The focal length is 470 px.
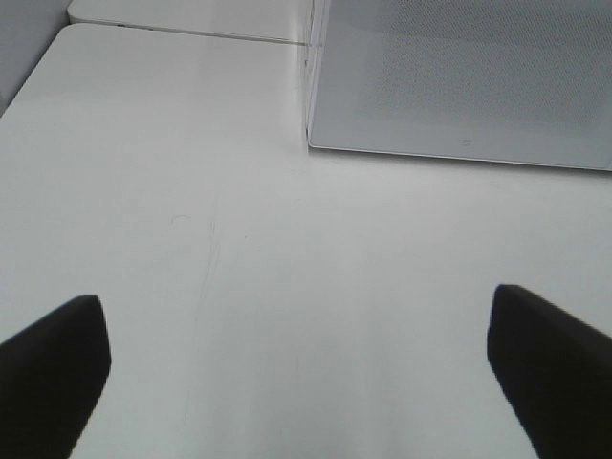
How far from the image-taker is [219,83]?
621 mm

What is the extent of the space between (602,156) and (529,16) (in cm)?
22.0

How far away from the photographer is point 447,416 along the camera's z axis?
36.4 centimetres

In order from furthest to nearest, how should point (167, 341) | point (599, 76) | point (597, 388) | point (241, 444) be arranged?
point (599, 76), point (167, 341), point (241, 444), point (597, 388)

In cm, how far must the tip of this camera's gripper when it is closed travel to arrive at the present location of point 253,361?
27.3

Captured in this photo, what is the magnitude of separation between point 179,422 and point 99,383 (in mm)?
253

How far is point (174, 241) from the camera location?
0.45 m

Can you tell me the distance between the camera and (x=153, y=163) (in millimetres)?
510

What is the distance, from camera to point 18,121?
532 millimetres

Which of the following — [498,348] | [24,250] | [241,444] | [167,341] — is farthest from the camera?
[24,250]

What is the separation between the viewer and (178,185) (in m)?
0.49

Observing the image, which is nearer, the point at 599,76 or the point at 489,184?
the point at 599,76

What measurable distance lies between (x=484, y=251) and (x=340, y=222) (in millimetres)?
146

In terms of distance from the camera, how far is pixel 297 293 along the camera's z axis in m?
0.42

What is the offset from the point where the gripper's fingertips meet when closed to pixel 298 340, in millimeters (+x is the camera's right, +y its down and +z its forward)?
(-4, 78, 271)

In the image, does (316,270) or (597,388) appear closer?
(597,388)

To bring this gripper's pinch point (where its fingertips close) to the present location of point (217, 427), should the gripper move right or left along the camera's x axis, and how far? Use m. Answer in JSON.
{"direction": "left", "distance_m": 0.062}

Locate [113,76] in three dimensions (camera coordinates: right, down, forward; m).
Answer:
(-0.243, -0.168, 0.607)

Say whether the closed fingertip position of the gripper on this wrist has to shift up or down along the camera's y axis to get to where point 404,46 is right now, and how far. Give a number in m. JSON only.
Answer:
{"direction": "up", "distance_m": 0.183}

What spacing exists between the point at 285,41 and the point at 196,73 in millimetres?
155

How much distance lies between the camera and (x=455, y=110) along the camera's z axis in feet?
1.64

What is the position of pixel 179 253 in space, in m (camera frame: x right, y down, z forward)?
(-0.115, 0.042, 0.437)

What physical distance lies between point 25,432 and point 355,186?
448 mm

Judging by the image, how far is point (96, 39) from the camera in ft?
2.16

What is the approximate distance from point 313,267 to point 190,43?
1.354 ft

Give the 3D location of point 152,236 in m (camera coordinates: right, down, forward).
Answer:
(-0.143, 0.027, 0.446)
